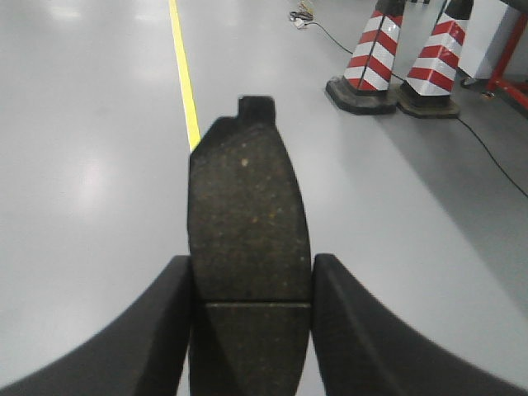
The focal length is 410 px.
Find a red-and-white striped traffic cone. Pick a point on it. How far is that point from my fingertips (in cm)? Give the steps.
Where the fingertips would meet: at (254, 281), depth ~ 12.0 cm
Red-and-white striped traffic cone: at (424, 94), depth ~ 235.8 cm
Forward = object depth - fingertip depth = 235.8 - 12.0 = 223.8 cm
Right of the fingertips ~ 98.8 cm
Down from the fingertips ~ -52.5 cm
Distance = sqrt(forward**2 + right**2 + down**2) = sqrt(223.8**2 + 98.8**2 + (-52.5)**2) = 250.2 cm
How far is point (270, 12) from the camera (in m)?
3.46
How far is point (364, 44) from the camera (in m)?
2.25
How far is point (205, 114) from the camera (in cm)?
210.2
